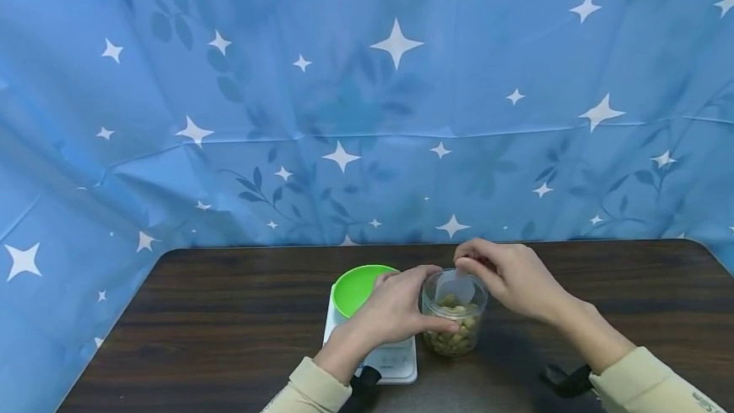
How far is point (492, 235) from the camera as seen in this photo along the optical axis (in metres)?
0.741

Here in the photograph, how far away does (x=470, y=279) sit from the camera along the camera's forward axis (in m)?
0.517

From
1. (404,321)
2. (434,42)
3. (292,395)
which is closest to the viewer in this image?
(292,395)

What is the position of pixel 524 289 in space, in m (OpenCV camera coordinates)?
(0.168, 0.099, 0.424)

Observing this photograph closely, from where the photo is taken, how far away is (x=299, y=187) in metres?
0.703

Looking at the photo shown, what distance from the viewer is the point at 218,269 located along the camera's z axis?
0.756 metres

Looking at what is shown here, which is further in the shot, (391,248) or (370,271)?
(391,248)

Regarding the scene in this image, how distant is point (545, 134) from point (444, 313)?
0.324 m

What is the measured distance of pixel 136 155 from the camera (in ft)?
2.011

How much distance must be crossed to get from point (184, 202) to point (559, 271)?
66.6cm

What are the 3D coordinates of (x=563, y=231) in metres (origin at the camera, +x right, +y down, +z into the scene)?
(0.362, 0.052, 0.740)

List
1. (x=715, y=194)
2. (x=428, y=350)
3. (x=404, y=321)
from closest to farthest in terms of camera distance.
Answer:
(x=404, y=321), (x=428, y=350), (x=715, y=194)

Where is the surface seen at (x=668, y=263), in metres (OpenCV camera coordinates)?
(0.509, 0.108, 0.680)

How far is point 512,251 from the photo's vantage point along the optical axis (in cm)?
45.0

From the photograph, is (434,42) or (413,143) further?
(413,143)

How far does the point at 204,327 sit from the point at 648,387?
0.584 m

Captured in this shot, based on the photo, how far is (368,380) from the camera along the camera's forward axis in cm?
47.1

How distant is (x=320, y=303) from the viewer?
657 millimetres

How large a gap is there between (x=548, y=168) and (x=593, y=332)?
32.3 centimetres

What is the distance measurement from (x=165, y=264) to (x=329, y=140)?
447 mm

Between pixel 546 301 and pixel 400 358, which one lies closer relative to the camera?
pixel 546 301

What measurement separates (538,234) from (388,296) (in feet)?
1.304

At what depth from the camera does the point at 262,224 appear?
0.780m
